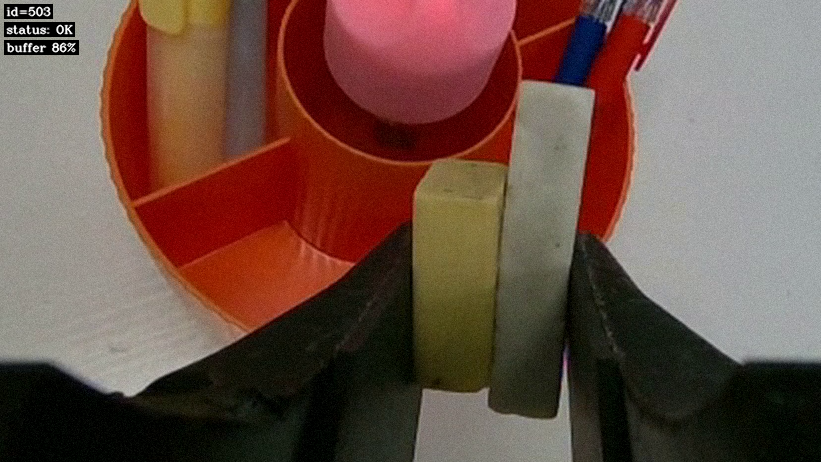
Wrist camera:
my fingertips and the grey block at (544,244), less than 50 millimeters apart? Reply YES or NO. YES
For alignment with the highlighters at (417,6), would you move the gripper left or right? left
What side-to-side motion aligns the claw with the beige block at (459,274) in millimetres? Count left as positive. +5
